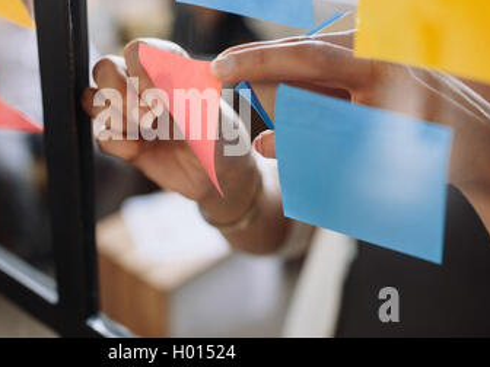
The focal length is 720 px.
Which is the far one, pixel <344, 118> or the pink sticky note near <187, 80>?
The pink sticky note near <187, 80>.
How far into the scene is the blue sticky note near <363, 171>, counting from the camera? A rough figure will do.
274 mm.
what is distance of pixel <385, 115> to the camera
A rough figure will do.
265 mm.
